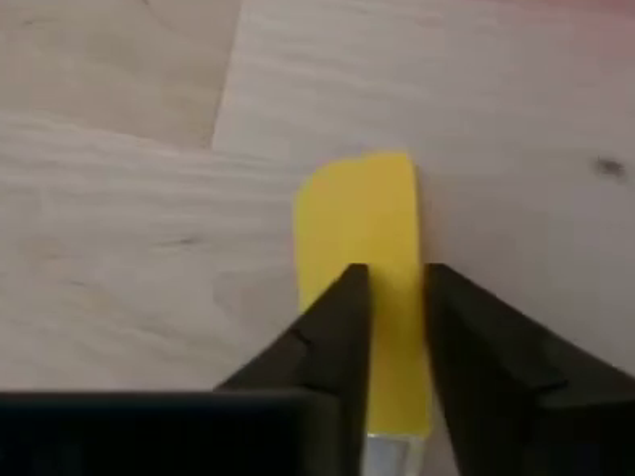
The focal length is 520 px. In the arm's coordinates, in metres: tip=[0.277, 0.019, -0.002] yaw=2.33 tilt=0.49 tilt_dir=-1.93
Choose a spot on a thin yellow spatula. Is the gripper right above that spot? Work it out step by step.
Thin yellow spatula: at (358, 226)
Where the gripper would land: (394, 283)
Error right in the image ≈ -0.007 m
Error up in the image ≈ 0.011 m
Image right, in the arm's axes = (cos(yaw), sin(yaw)) = (cos(2.33), sin(2.33)) = (-0.688, 0.725)
Image up, in the arm's axes = (-sin(yaw), cos(yaw)) = (-0.725, -0.688)
Move = error right × image right + error up × image up = -0.007 × (-0.688, 0.725) + 0.011 × (-0.725, -0.688) = (-0.003, -0.013) m
Goal = tip + move = (0.277, 0.019) + (-0.003, -0.013) = (0.274, 0.006) m
Length of the move = √((-0.003)² + (-0.013)²) = 0.013 m
Lined up (within 0.02 m)? 0.013 < 0.02, so yes
